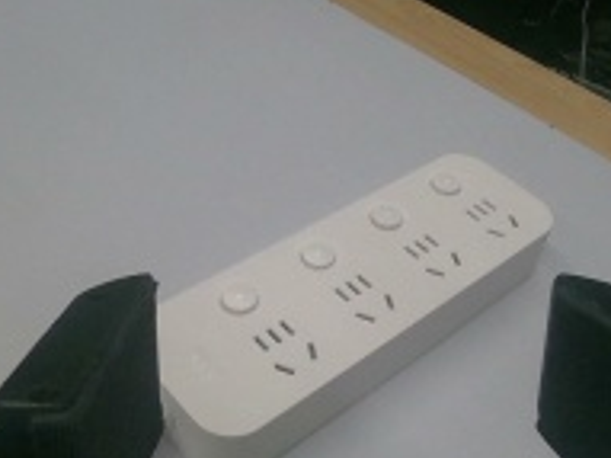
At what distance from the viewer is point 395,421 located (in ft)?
0.922

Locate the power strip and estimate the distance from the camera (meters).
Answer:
[359,305], 0.282 meters

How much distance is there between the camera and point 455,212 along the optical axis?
0.333 m

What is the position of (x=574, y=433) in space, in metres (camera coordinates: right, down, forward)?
(0.036, 0.027, 0.093)

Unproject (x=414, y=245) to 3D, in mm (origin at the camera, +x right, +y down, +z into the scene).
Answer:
(48, 7, 313)

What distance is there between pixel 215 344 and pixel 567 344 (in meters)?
0.181

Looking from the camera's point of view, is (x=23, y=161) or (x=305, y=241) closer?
(x=305, y=241)

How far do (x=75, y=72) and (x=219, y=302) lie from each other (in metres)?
0.240

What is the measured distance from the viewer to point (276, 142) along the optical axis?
1.354 ft

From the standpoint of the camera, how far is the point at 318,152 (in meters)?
0.410

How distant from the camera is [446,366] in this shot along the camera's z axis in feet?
1.001

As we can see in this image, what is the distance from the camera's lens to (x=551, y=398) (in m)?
0.098

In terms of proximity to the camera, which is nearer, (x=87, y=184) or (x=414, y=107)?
(x=87, y=184)

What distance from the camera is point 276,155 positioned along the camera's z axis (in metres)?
0.404

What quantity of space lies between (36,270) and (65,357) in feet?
0.855

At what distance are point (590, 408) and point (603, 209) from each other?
0.341m

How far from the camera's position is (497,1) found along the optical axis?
1.956 m

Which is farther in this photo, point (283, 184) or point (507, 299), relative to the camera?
point (283, 184)
